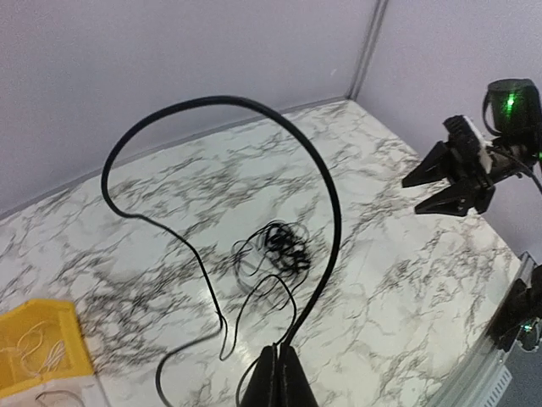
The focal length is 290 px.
What's the distance from my viewpoint to the spot at pixel [139, 64]?
a. 45.6 centimetres b. 65.3 centimetres
Answer: a
Next, the distance between the spot at pixel [139, 64] and the spot at pixel [246, 370].
a. 55.5 centimetres b. 36.1 centimetres
Answer: a
Find the distance between the spot at pixel [424, 282] and the camera.
a. 47.4 centimetres b. 25.2 centimetres
Answer: a
For this image, determine the depth of the spot at pixel [52, 236].
a. 145.6 centimetres b. 43.4 centimetres c. 23.7 centimetres d. 79.5 centimetres
Answer: b
